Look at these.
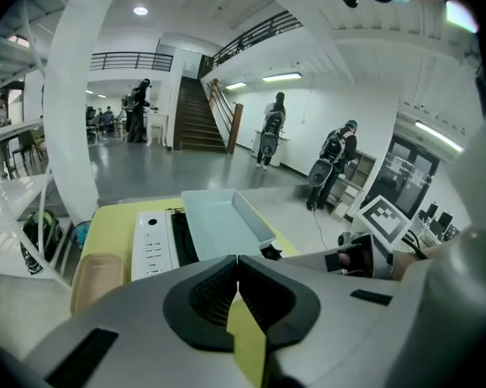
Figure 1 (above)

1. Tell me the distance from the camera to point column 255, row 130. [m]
3.70 m
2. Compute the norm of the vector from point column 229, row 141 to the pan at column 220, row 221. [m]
3.02 m
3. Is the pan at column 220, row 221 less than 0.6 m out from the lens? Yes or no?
yes
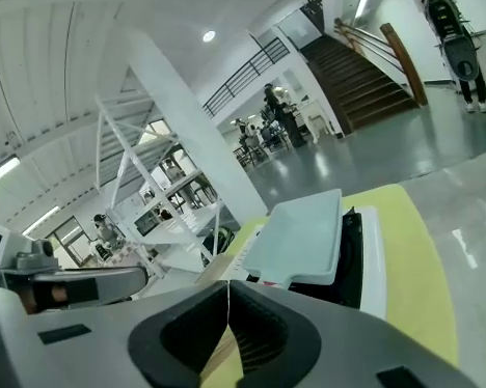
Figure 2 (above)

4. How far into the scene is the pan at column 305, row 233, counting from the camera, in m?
0.31 m
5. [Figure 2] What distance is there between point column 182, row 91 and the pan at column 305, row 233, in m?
1.42 m
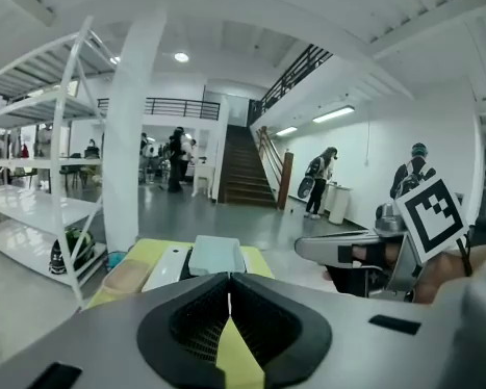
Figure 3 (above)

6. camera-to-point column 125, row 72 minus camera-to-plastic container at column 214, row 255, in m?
0.32 m
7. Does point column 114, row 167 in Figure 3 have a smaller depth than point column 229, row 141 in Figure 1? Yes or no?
yes
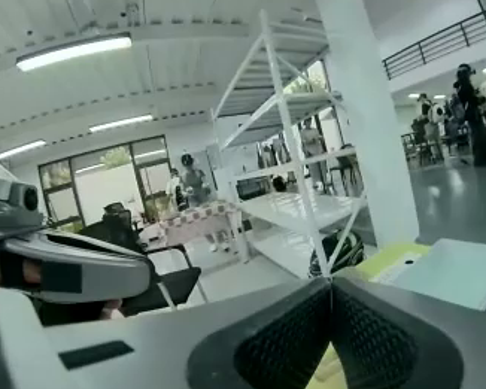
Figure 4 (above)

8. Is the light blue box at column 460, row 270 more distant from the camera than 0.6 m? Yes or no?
no
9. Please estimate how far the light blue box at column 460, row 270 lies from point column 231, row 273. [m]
2.52 m
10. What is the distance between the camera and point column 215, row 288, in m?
2.38 m
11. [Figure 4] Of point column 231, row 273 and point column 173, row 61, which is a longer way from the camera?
point column 173, row 61
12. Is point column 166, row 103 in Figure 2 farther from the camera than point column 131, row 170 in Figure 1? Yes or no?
no
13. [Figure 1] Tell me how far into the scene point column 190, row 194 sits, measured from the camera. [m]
0.30 m
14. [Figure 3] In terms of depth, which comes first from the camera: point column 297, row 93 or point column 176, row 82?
point column 297, row 93
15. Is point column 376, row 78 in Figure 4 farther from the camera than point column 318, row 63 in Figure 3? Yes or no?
no
